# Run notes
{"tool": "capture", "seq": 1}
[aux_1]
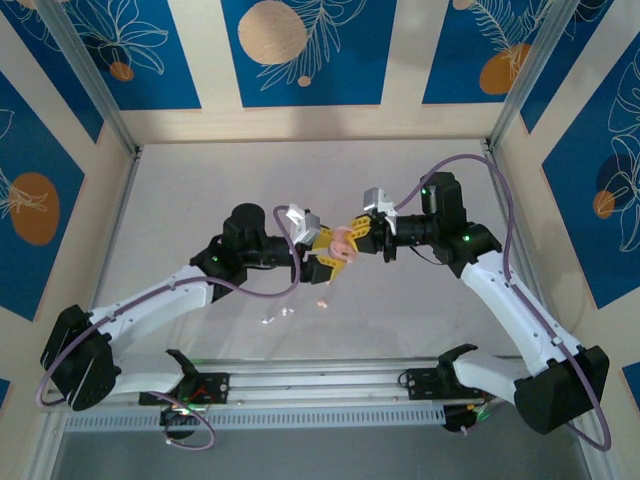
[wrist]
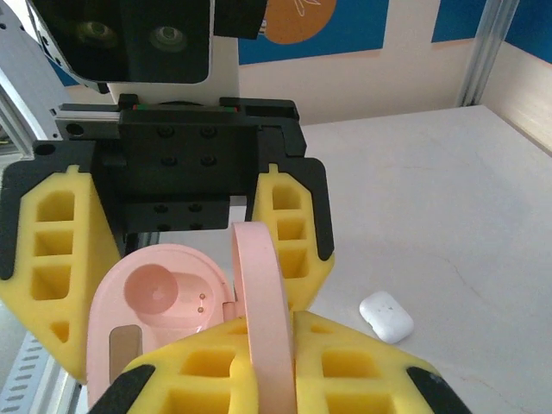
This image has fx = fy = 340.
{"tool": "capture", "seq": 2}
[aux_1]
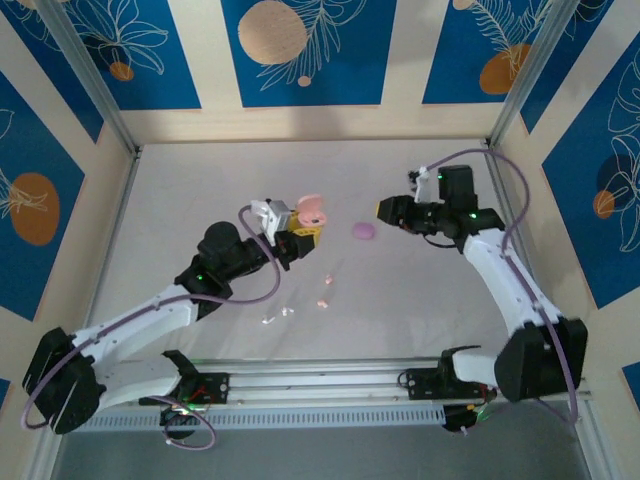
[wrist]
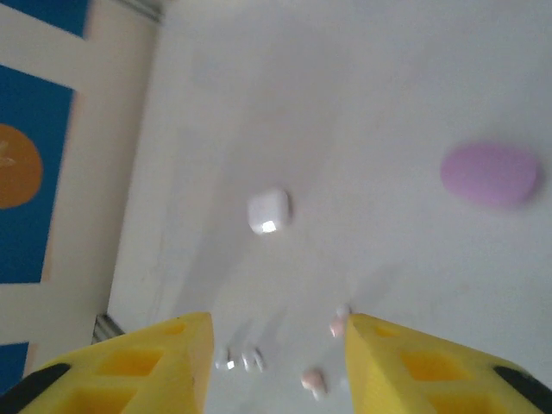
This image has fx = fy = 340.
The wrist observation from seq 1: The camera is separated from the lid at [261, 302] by 68 mm.
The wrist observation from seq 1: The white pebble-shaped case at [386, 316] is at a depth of 383 mm.
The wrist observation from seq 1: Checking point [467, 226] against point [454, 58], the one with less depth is point [467, 226].
